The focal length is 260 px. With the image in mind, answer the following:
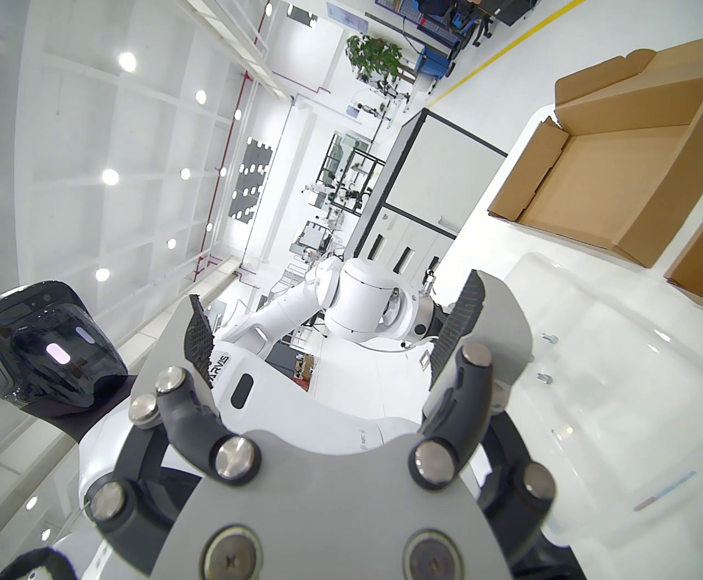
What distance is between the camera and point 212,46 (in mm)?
3823

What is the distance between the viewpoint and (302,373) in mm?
5103

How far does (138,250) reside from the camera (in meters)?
4.159

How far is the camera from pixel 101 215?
10.843 ft

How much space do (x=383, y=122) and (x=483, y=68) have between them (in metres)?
2.412

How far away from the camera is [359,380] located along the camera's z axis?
3711 mm

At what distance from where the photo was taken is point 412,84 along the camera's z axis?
15.686 ft

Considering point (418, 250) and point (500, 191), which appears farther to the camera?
point (418, 250)

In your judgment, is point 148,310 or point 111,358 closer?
point 111,358

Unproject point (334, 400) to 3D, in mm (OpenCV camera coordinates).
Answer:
(-100, 1783, 4070)

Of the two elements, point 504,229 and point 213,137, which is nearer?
point 504,229

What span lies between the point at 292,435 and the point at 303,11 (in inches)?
265.37

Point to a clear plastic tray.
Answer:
[605,427]

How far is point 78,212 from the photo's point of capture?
2.991 m

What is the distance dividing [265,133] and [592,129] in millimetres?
6194

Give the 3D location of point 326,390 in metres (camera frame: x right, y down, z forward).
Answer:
(-0.243, 1.815, 4.510)

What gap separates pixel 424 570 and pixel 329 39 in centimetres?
668.7

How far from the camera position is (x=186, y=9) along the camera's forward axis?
9.965 ft
